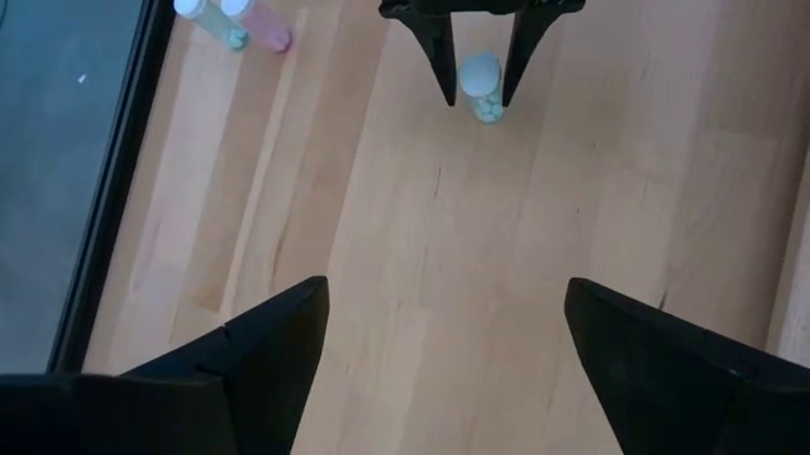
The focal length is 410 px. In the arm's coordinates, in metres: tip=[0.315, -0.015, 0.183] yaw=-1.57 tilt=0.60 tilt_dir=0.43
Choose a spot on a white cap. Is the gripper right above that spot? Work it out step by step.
White cap: pixel (479, 73)
Where the gripper would land: (499, 307)
Offset right in the picture ≈ -0.001 m
Offset up in the picture ≈ 0.141 m
Picture right, in the arm's axes = (cos(yaw), sin(yaw)) = (cos(-1.57), sin(-1.57)) = (0.001, -1.000)
Picture up, in the arm's axes = (-sin(yaw), cos(yaw)) = (1.000, 0.001)
Move = offset right × picture right + offset up × picture up = -0.001 × (0.001, -1.000) + 0.141 × (1.000, 0.001) = (0.141, 0.001) m
Target = tip + move = (0.315, -0.015) + (0.141, 0.001) = (0.456, -0.014) m
Distance to move = √(0.141² + 0.001²) = 0.141 m
Lined up (within 0.02 m)? 0.141 ≥ 0.02, so no
